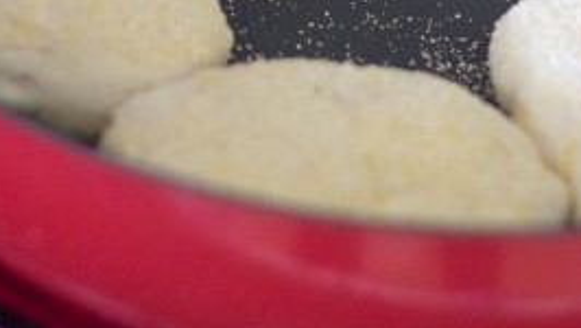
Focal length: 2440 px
The distance separating the dough round at pixel (344, 143) and the point at (361, 108) is roughly 1.3 cm.
From where the picture was taken, the dough round at pixel (344, 143) is about 47.9 cm away.
From where the picture was taken, the point at (156, 36) is about 52.0 cm away.
The picture puts the point at (361, 108) at a depth of 49.0 cm.
The point at (293, 162) and the point at (156, 36) sit about 6.0 cm from each other.
The camera sees the point at (147, 66) at a depth of 51.5 cm.
